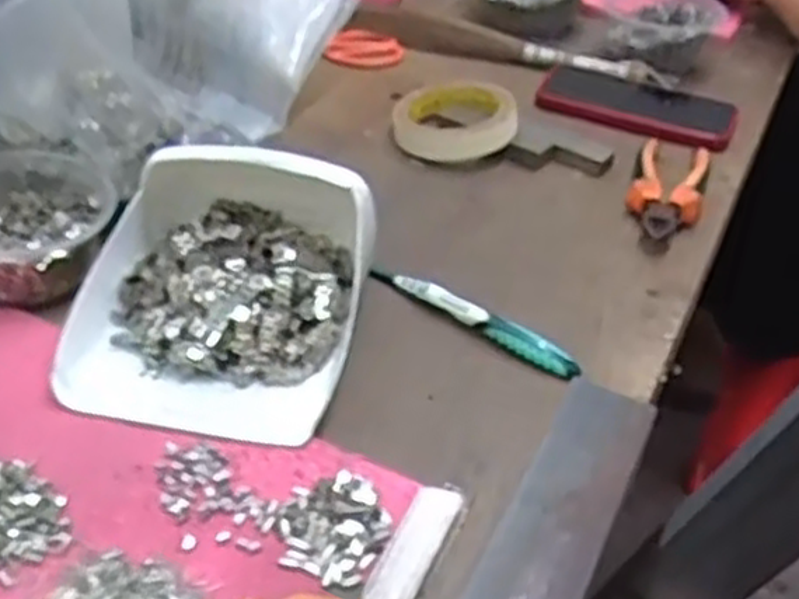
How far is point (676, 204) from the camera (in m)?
0.724
